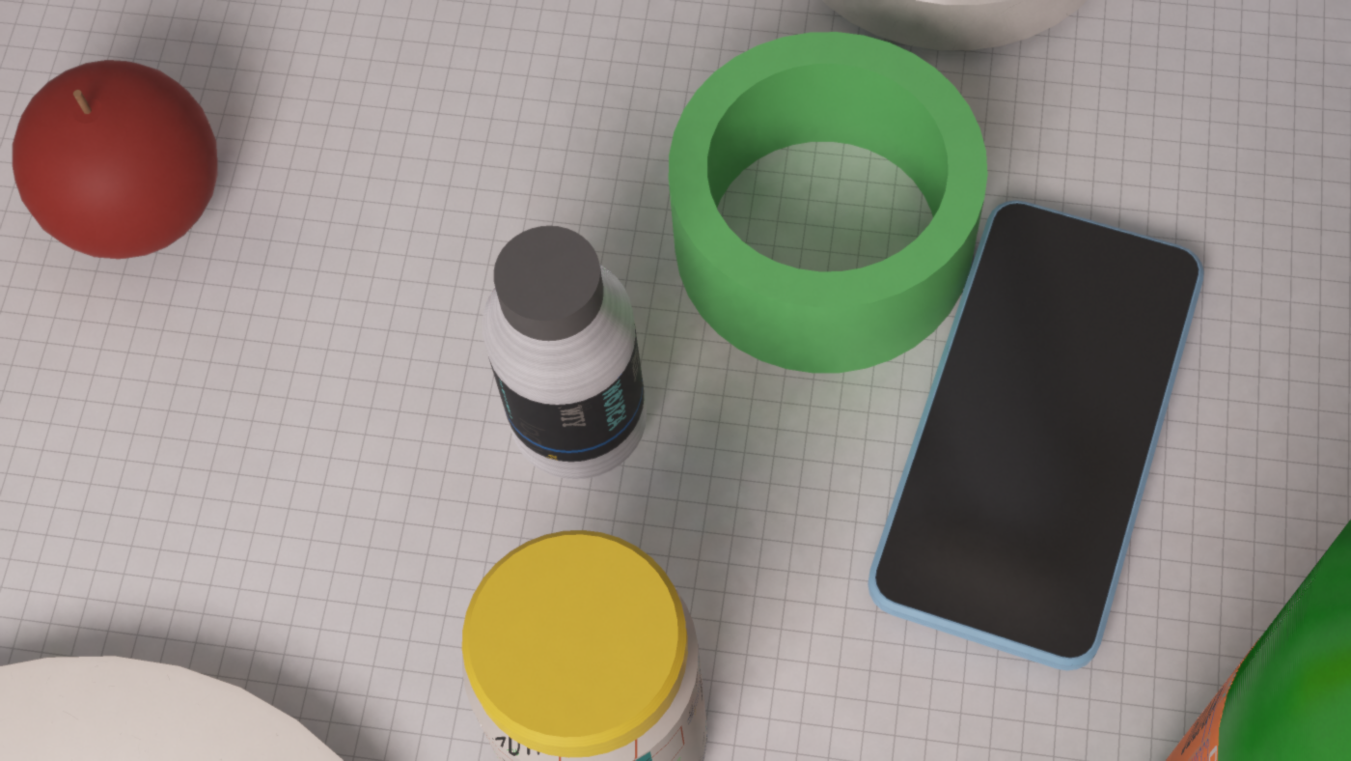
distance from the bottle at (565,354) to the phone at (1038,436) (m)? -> ~0.161 m.
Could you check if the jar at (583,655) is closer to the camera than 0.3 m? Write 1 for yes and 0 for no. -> 0
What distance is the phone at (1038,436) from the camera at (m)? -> ~0.622 m.
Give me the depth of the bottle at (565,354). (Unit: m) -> ~0.560 m.
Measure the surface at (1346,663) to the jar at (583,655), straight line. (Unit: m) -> ~0.205 m.
